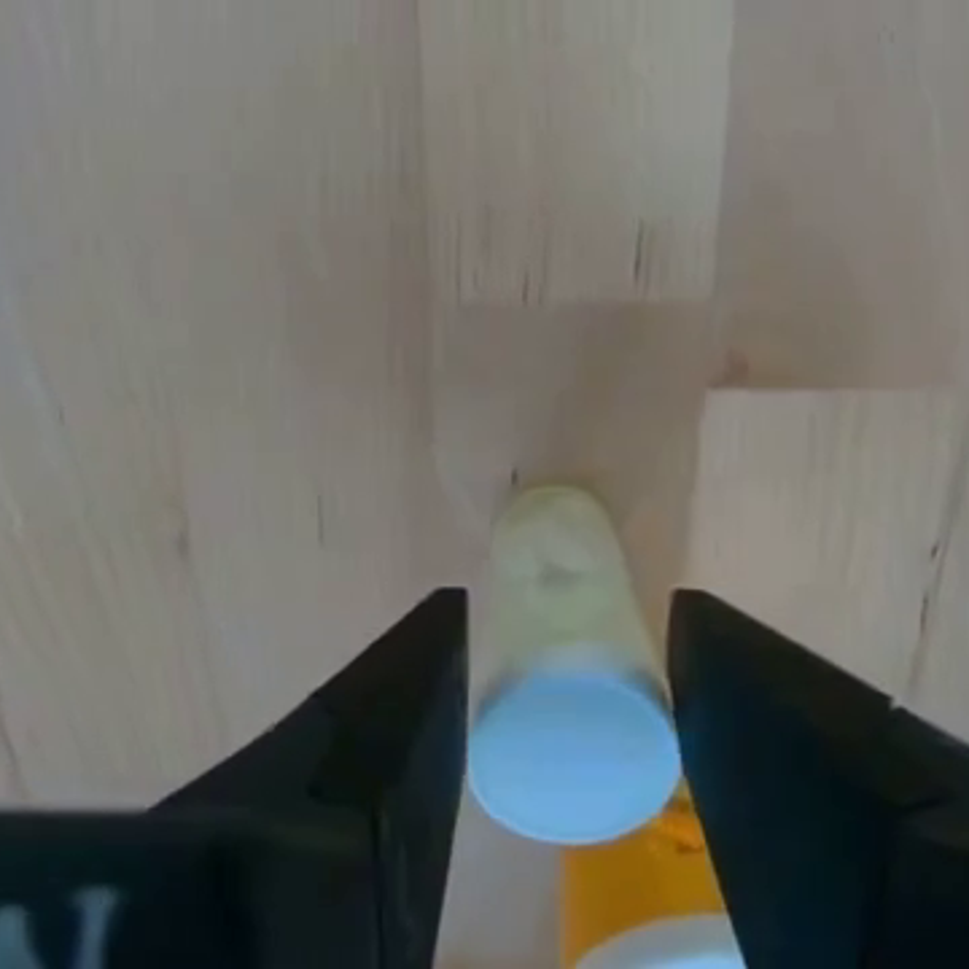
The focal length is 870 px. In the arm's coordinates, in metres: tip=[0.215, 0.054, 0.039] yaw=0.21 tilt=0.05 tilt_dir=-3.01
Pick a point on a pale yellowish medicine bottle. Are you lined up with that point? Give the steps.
Pale yellowish medicine bottle: at (558, 577)
Going straight down, the gripper lands at: (571, 621)
Gap right in the picture ≈ -0.001 m
Gap up in the picture ≈ 0.000 m
Picture right, in the arm's axes = (cos(yaw), sin(yaw)) = (cos(0.21), sin(0.21)) = (0.978, 0.208)
Picture up, in the arm's axes = (-sin(yaw), cos(yaw)) = (-0.208, 0.978)
Move = gap right × picture right + gap up × picture up = -0.001 × (0.978, 0.208) + 0.000 × (-0.208, 0.978) = (-0.001, 0.000) m
New position = tip + move = (0.215, 0.054) + (-0.001, 0.000) = (0.214, 0.054) m
Distance to move = √((-0.001)² + 0.000²) = 0.001 m
Lined up (within 0.02 m)? 0.001 < 0.02, so yes
